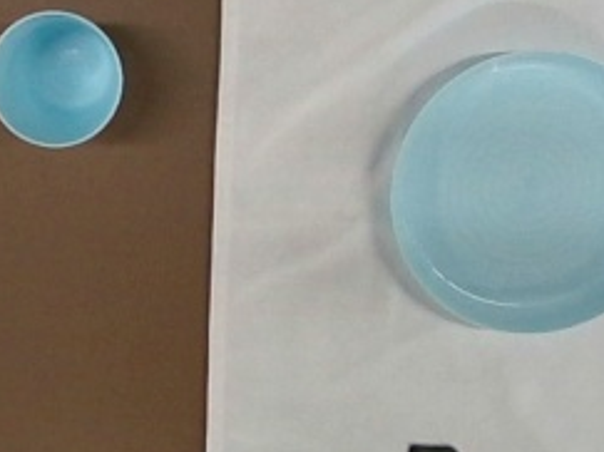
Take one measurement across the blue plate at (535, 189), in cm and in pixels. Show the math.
True size: about 18.2 cm
Opposite edges: (533, 53), (533, 331)
Apparent size = 331 - 53 = 278 px
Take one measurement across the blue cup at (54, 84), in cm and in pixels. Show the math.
True size: about 8.2 cm
Opposite edges: (54, 11), (54, 147)
Apparent size = 147 - 11 = 136 px
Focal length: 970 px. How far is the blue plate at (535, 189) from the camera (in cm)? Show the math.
Depth = focal length * true size / apparent size = 970 * 18.2 / 278 = 63.5 cm
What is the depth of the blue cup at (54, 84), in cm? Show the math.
Depth = focal length * true size / apparent size = 970 * 8.2 / 136 = 58.5 cm
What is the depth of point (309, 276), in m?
0.638
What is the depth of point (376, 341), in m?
0.644
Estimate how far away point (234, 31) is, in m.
0.619
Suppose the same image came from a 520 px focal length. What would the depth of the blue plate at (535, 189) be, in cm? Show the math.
Depth = focal length * true size / apparent size = 520 * 18.2 / 278 = 34.0 cm
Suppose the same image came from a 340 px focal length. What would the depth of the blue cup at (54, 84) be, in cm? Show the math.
Depth = focal length * true size / apparent size = 340 * 8.2 / 136 = 20.5 cm
